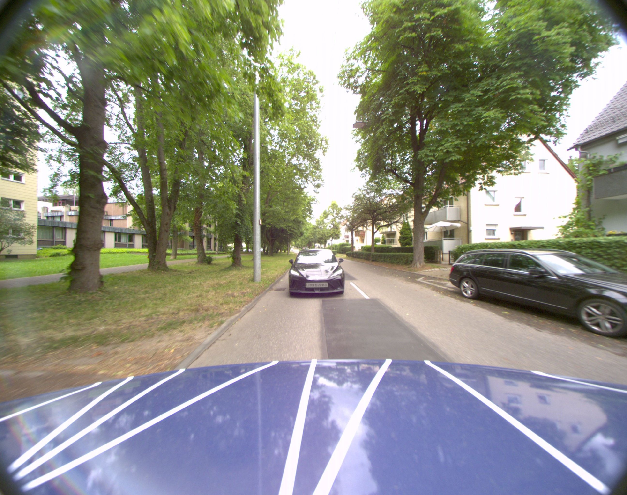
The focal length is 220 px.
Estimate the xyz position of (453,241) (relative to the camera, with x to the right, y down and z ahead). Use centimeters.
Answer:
(1225, -76, 1945)

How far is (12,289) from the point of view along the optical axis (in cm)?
816

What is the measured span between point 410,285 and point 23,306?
12.6 m

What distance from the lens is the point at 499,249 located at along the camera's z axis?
8.20 m

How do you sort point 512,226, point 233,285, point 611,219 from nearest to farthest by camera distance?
point 233,285, point 611,219, point 512,226

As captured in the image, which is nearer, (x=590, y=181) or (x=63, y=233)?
(x=590, y=181)

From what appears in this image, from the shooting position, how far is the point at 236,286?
8.58 metres

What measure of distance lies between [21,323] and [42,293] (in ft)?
14.0

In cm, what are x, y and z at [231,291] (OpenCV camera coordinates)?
(-282, 141, 742)

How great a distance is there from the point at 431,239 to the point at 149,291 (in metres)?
24.9

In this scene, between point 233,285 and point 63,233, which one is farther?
point 63,233

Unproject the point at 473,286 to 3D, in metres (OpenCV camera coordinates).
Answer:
(4.51, 1.04, 6.25)

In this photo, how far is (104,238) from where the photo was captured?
32.2 meters

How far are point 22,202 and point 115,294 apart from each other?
26.2 metres

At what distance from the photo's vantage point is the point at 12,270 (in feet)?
43.3

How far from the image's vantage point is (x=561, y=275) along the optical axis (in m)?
5.42

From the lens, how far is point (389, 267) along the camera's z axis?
17.6 meters

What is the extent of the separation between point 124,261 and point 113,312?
20765 mm

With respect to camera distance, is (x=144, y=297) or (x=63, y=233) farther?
(x=63, y=233)

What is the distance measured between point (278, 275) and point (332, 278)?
548cm

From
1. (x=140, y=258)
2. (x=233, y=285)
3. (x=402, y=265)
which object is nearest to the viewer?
(x=233, y=285)

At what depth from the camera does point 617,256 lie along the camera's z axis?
5.29 metres

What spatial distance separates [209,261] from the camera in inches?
715
